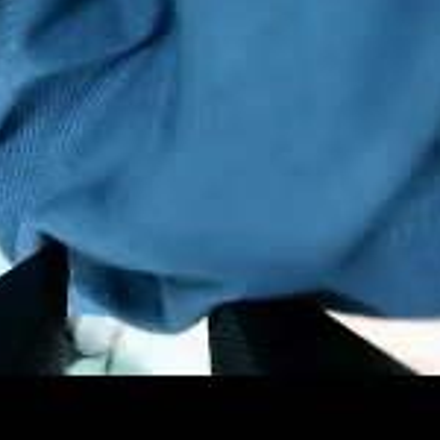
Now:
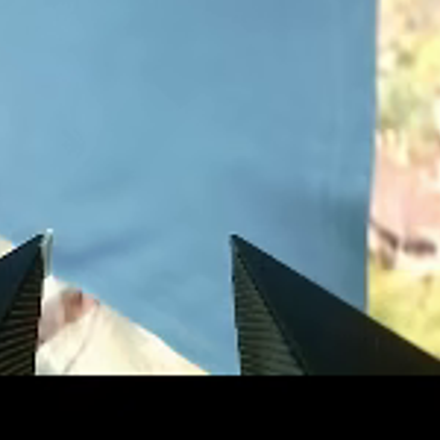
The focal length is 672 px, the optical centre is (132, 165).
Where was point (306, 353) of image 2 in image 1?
on the gripper
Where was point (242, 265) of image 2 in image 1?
on the gripper
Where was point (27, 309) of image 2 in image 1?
on the gripper
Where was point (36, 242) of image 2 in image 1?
on the gripper
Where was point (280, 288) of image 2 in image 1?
on the gripper
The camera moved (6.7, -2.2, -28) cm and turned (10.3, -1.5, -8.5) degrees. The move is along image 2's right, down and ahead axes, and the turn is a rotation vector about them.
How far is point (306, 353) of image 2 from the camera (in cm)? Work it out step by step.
In image 1: it moves with the camera, so can't triangulate
Depth by eye: about 13.3 cm
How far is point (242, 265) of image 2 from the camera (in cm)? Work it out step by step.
In image 1: it moves with the camera, so can't triangulate
Depth by eye: about 18.1 cm
